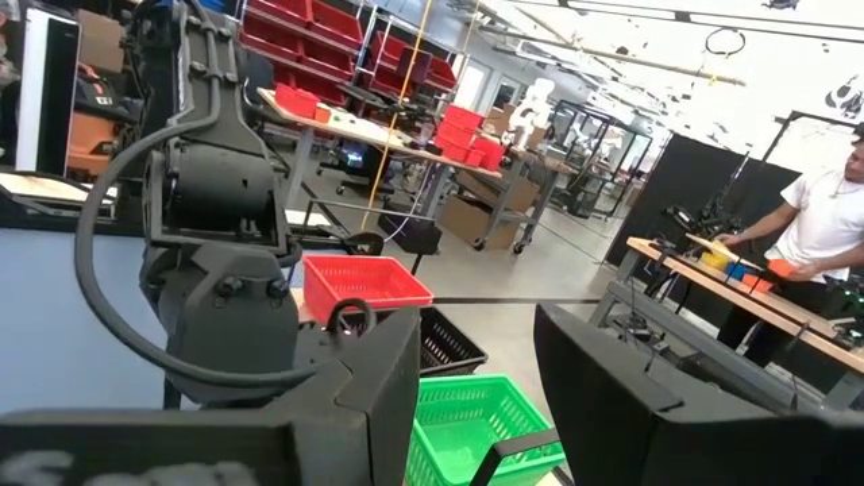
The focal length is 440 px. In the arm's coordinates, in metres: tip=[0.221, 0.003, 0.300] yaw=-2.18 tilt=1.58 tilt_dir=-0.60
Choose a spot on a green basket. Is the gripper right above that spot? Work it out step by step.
Green basket: at (475, 411)
Spot straight below the gripper: below the picture
Offset right in the picture ≈ 0.126 m
Offset up in the picture ≈ 0.291 m
Picture right, in the arm's axes = (cos(yaw), sin(yaw)) = (cos(-2.18), sin(-2.18)) = (-0.572, -0.820)
Picture up, in the arm's axes = (-sin(yaw), cos(yaw)) = (0.820, -0.572)
Move = offset right × picture right + offset up × picture up = 0.126 × (-0.572, -0.820) + 0.291 × (0.820, -0.572) = (0.167, -0.270) m
New position = tip + move = (0.221, 0.003) + (0.167, -0.270) = (0.388, -0.267) m
Distance to move = √(0.167² + (-0.270)²) = 0.317 m
Lined up (within 0.02 m)? 0.317 ≥ 0.02, so no
